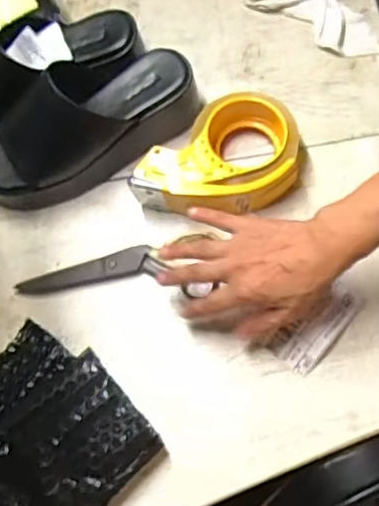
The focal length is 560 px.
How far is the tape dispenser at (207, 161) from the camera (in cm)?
56.0
